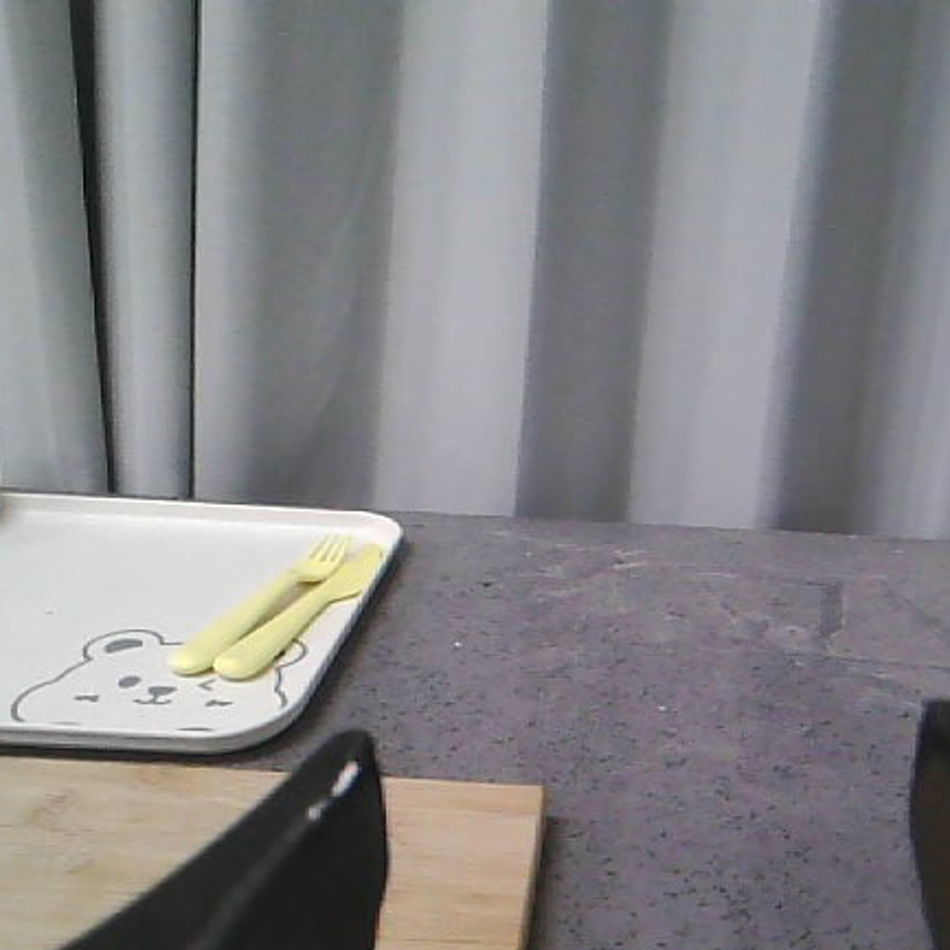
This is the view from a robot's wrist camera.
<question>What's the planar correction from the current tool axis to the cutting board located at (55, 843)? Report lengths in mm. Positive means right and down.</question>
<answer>-201, 167</answer>
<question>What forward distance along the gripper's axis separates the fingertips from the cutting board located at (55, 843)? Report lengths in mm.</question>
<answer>205</answer>
